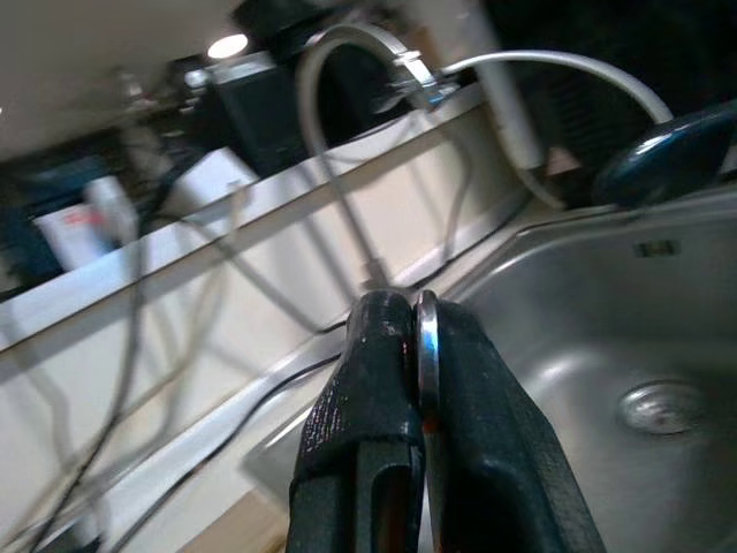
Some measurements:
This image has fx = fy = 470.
In the real scene, pixel (x=545, y=398) and the fork handle at (x=427, y=347) are separated by 61.3cm, point to point.
In the real scene, pixel (x=661, y=392) and pixel (x=537, y=96) are separated by 41.6cm, point to point.
In the real scene, pixel (x=491, y=192) and pixel (x=401, y=63) are separated by 45.5cm, point to point.
In the real scene, pixel (x=229, y=365) and pixel (x=469, y=429) are separated by 52.4cm, point to point.
